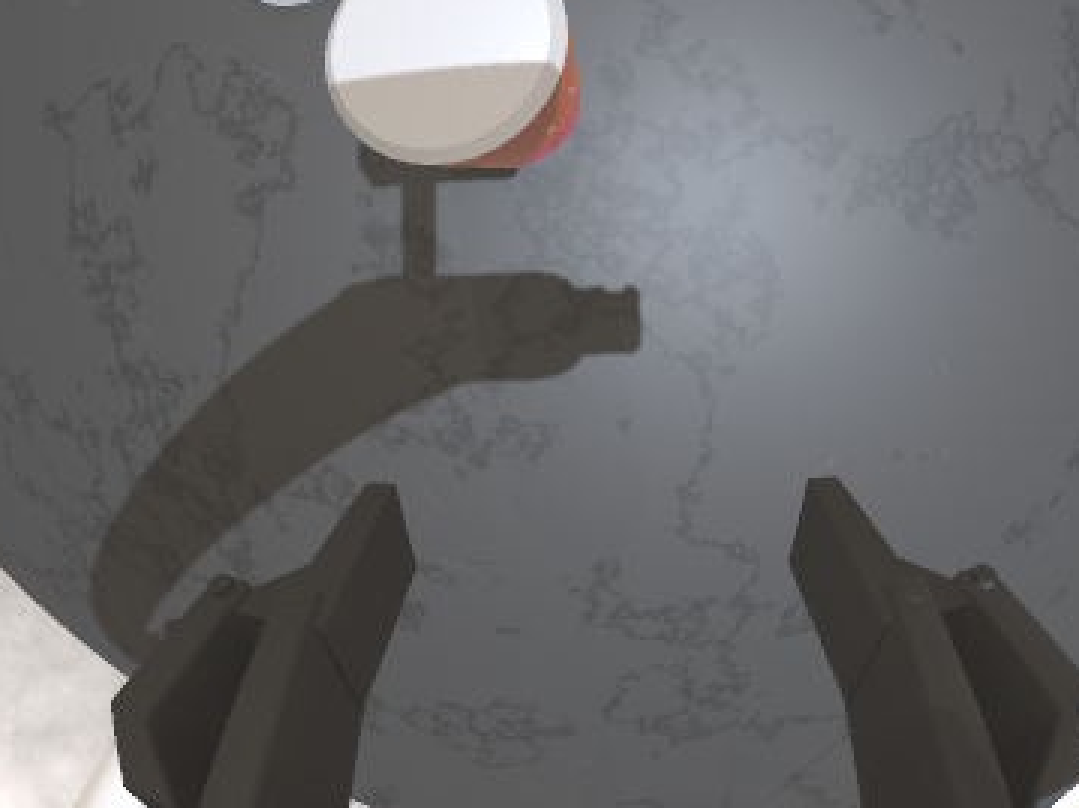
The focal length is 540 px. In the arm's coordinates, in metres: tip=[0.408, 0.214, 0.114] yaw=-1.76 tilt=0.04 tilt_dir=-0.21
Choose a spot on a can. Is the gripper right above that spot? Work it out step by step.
Can: pixel (455, 55)
Spot straight below the gripper: (599, 318)
Error right in the picture ≈ -0.034 m
Error up in the picture ≈ 0.102 m
Picture right, in the arm's axes = (cos(yaw), sin(yaw)) = (cos(-1.76), sin(-1.76)) = (-0.188, -0.982)
Picture up, in the arm's axes = (-sin(yaw), cos(yaw)) = (0.982, -0.188)
Move = error right · picture right + error up · picture up = -0.034 · (-0.188, -0.982) + 0.102 · (0.982, -0.188) = (0.107, 0.014) m
Goal = tip + move = (0.408, 0.214) + (0.107, 0.014) = (0.515, 0.228) m
Length of the move = √(0.107² + 0.014²) = 0.108 m
Lined up (within 0.02 m)? 0.108 ≥ 0.02, so no
